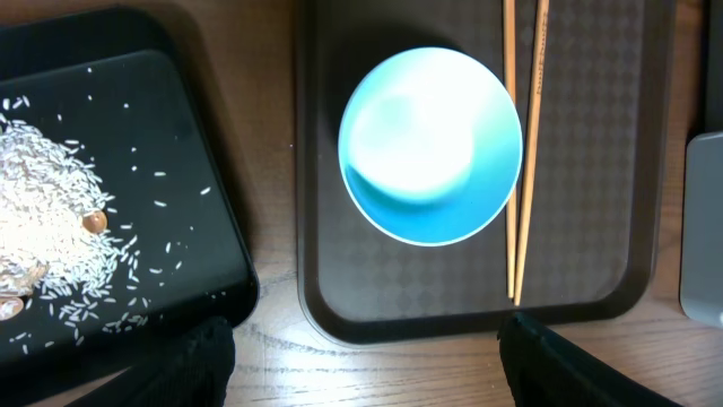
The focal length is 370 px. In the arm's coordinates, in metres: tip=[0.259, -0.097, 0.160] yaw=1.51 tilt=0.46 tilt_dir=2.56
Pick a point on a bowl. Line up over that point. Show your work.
Bowl: at (430, 133)
Spot straight below the gripper: (307, 238)
Error right in the image ≈ 0.090 m
Error up in the image ≈ 0.075 m
Image right, in the arm's axes = (cos(yaw), sin(yaw)) = (cos(1.51), sin(1.51)) = (0.061, 0.998)
Image up, in the arm's axes = (-sin(yaw), cos(yaw)) = (-0.998, 0.061)
Move = error right * image right + error up * image up = 0.090 * (0.061, 0.998) + 0.075 * (-0.998, 0.061) = (-0.069, 0.094) m
New position = tip + move = (0.259, -0.097) + (-0.069, 0.094) = (0.190, -0.003) m
Distance to move = sqrt((-0.069)^2 + 0.094^2) = 0.117 m
Lined up before the move (within 0.02 m)? 0.117 >= 0.02, so no
